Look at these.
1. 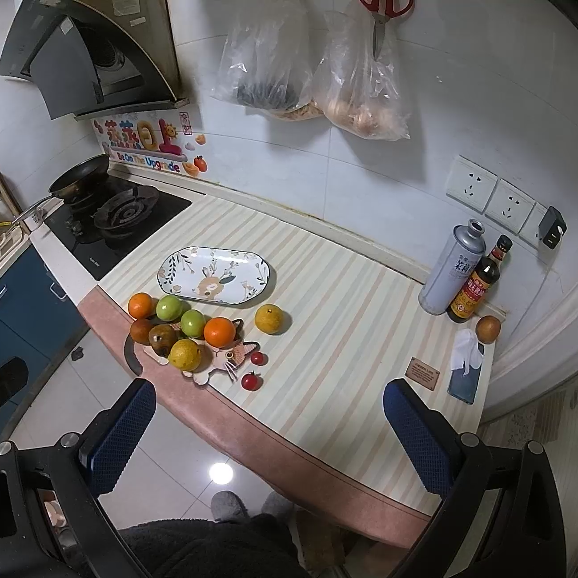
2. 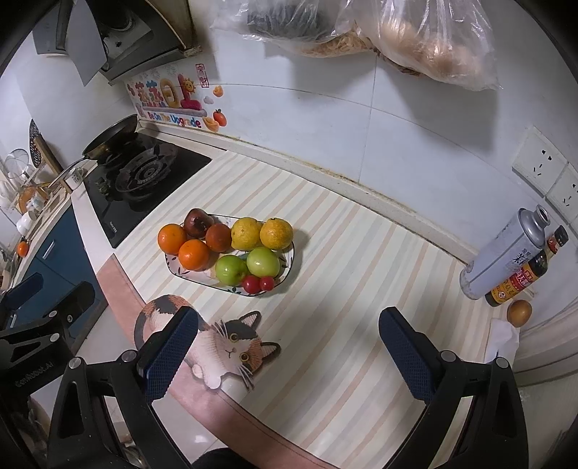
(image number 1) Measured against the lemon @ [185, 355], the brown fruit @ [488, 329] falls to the right in the image.
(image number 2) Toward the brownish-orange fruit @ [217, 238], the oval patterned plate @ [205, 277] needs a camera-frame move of 0.026m to the right, 0.075m up and 0.000m back.
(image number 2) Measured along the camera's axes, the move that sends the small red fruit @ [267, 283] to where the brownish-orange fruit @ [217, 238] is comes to 0.100m to the left, 0.073m up and 0.050m forward.
